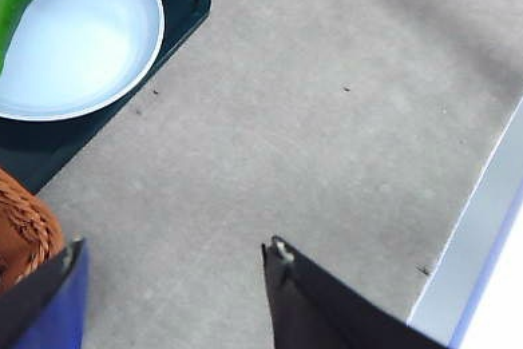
Would at least one of these be false in the camera view: 'the pepper at (10, 22) is right of the gripper', 'the gripper is left of the pepper at (10, 22)'?
yes
Seen from the camera, to align the gripper with the pepper at (10, 22), should I move the pepper at (10, 22) right or left?
right
